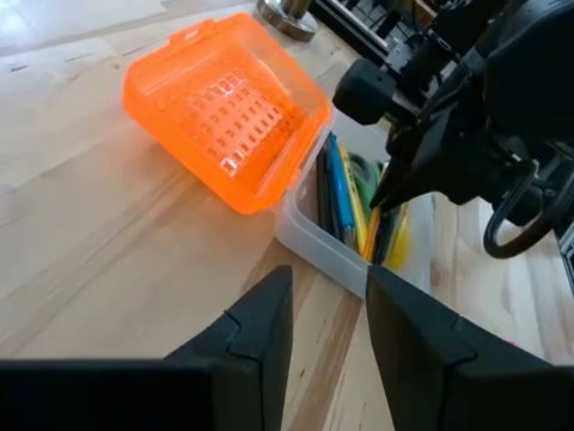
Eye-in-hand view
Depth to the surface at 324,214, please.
about 335 millimetres
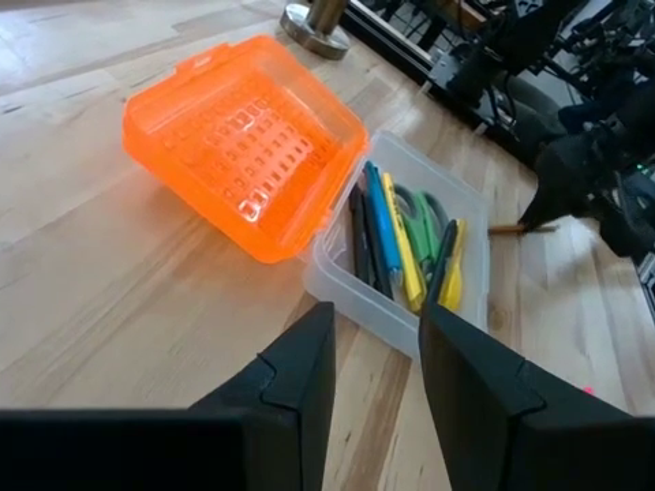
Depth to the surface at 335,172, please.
about 391 millimetres
